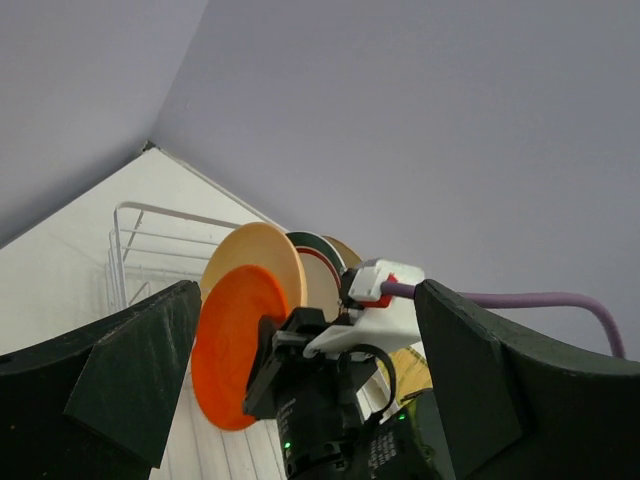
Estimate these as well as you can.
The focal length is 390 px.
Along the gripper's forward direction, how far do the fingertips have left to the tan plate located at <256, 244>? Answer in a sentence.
Measured along the approach axis, the fingertips are short of the tan plate located at <256, 244> by 20.8 centimeters.
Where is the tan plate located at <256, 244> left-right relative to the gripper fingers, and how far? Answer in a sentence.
Seen from the wrist camera, the tan plate located at <256, 244> is offset from the fingertips by 7.1 centimeters to the left.
